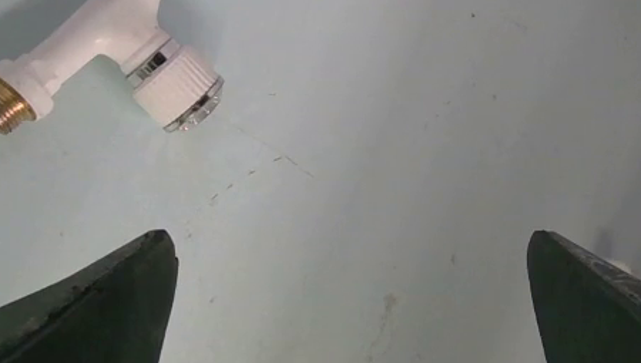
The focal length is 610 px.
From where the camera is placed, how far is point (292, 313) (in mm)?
377

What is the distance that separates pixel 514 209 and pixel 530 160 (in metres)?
0.047

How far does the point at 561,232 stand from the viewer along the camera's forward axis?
56.4 centimetres

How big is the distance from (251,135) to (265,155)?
1.5 cm

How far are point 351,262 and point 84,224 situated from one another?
172 mm

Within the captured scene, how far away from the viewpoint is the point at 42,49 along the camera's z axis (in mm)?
265

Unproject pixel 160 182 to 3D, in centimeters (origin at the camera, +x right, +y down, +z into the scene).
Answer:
(-8.2, 0.1, 31.9)

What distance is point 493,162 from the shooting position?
0.491 m

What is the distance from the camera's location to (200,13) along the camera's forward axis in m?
0.326

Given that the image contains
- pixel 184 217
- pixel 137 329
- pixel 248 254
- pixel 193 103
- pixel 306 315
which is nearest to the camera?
pixel 137 329

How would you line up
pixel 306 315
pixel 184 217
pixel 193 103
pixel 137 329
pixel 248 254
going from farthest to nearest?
pixel 306 315
pixel 248 254
pixel 184 217
pixel 193 103
pixel 137 329

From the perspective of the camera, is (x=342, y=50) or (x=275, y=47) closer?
(x=275, y=47)

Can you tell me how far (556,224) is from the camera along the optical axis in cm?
55.7

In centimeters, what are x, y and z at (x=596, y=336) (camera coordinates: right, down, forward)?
(4.6, 2.6, 10.0)

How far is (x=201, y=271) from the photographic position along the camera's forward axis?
33.7 cm

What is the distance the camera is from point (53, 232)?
0.289 m

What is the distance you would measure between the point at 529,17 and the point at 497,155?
12.5cm

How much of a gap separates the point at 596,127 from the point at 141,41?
1.543 feet

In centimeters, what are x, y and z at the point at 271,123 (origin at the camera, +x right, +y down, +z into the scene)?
(-2.8, -3.4, 35.8)

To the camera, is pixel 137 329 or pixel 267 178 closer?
pixel 137 329

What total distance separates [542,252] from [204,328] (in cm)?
24.3

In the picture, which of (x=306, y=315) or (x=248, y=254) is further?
(x=306, y=315)

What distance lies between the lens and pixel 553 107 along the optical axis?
0.543 m
